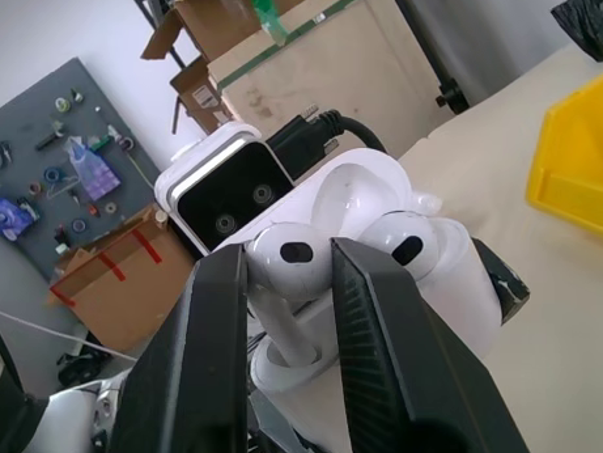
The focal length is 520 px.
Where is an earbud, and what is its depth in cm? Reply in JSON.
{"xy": [404, 235], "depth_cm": 10.8}
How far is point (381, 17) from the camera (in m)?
0.91
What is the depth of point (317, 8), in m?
0.91
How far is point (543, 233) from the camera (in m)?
0.36
